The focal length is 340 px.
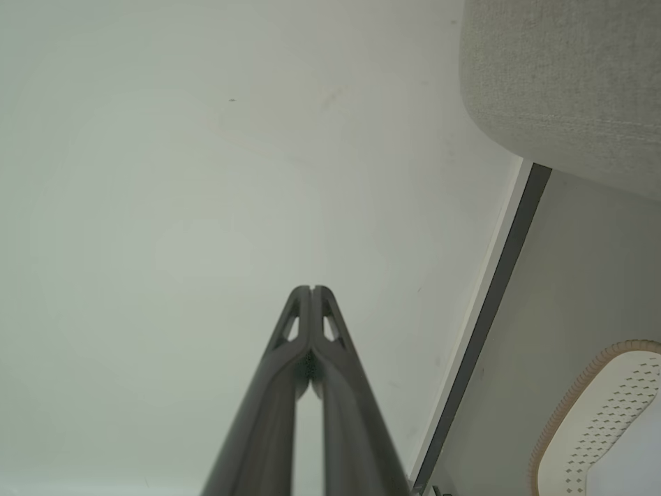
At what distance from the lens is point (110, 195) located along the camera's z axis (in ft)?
1.983

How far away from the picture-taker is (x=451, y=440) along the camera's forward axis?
90.0 centimetres

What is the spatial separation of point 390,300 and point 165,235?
0.478 meters

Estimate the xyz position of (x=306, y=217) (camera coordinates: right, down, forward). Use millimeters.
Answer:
(-47, -57, 655)

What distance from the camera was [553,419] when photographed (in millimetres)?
405

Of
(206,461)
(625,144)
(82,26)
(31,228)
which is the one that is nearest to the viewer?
(625,144)

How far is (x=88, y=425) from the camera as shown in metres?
0.793

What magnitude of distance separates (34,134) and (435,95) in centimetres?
68.1

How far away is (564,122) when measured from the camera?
23.8 cm

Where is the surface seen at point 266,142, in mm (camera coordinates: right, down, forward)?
(-113, -181, 599)

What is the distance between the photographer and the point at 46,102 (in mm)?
540

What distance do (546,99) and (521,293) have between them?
1.902ft

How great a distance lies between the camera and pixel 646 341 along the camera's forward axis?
33.5cm

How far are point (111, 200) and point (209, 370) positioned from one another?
1.388ft

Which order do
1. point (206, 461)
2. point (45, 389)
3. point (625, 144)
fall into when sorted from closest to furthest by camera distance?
point (625, 144)
point (45, 389)
point (206, 461)

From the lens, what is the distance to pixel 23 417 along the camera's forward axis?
0.763m

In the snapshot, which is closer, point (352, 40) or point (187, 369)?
point (352, 40)

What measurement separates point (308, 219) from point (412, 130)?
0.243 m

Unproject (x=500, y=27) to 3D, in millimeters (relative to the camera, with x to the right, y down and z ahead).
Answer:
(131, -171, 276)

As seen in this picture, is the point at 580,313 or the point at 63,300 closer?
the point at 580,313

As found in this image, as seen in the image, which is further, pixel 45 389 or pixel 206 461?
pixel 206 461

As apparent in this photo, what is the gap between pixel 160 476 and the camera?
882 millimetres

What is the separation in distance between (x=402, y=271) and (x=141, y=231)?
0.522 m
